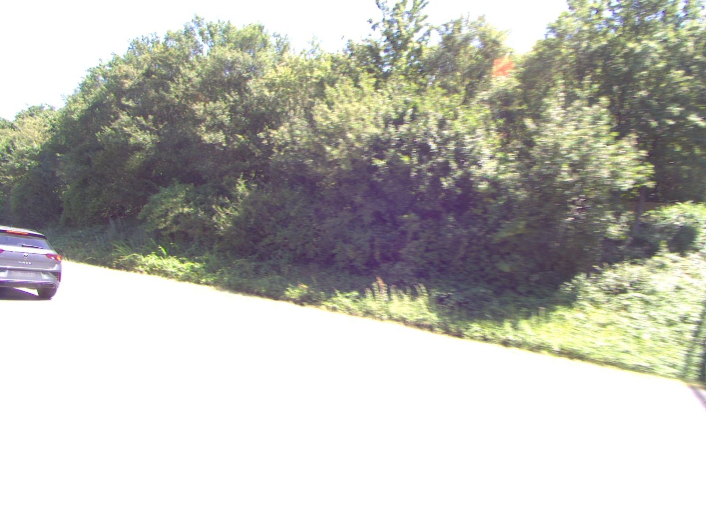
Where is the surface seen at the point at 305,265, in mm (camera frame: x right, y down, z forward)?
(-2412, 48, 22618)

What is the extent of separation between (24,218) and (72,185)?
23.2 ft

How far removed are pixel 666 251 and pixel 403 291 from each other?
35.2 feet

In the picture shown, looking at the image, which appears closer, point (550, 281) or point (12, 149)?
point (550, 281)

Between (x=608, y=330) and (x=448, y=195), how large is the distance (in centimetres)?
805

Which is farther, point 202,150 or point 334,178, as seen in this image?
point 202,150

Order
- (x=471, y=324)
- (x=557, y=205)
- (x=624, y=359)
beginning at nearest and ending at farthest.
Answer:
1. (x=624, y=359)
2. (x=471, y=324)
3. (x=557, y=205)

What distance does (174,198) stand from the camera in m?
27.9

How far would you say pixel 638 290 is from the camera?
15.1 metres

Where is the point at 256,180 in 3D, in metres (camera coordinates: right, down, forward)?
(-5.98, -5.03, 27.57)

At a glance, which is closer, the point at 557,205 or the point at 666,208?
the point at 557,205

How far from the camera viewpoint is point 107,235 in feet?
108

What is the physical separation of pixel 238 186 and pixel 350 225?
701 centimetres

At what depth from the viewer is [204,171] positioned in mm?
27915

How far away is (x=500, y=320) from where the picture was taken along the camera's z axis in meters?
14.8

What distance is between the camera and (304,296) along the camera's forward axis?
1847 centimetres

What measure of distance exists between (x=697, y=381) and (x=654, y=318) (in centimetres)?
357

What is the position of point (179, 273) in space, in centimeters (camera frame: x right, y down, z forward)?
(-908, 50, 2344)

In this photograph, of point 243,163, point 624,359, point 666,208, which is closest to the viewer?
point 624,359

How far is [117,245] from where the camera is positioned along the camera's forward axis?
30067 millimetres

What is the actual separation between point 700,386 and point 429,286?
9.73 m

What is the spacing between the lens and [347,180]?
22764 millimetres

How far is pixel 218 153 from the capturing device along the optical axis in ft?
100
